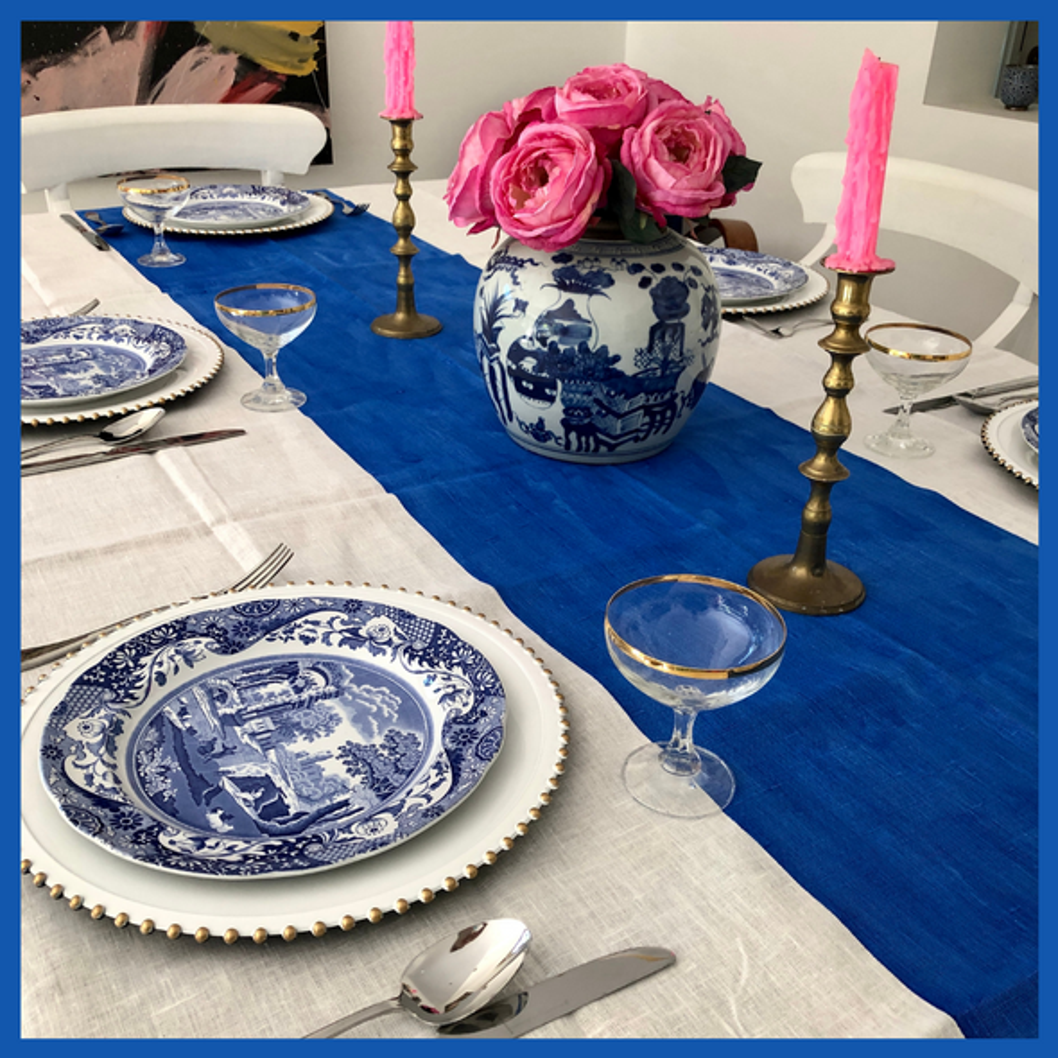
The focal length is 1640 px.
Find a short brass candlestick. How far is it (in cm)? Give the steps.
Pixel: (823, 470)
Endpoints: (802, 610), (856, 273)
Size in the image = √((856 - 802)² + (610 - 273)²) = 341 px
Physical size ≈ 24.0 cm
Depth = focal length · physical size / size in the image = 1640 · 24.0 / 341 = 115.4 cm
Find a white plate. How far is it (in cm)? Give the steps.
Pixel: (323, 888)
Endpoints: (38, 883), (565, 748)
Size in the image = √((565 - 38)² + (883 - 748)²) = 544 px
Physical size ≈ 29.8 cm
Depth = focal length · physical size / size in the image = 1640 · 29.8 / 544 = 89.8 cm
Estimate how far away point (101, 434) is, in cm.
136.0
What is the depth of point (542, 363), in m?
1.278
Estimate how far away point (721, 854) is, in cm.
94.0
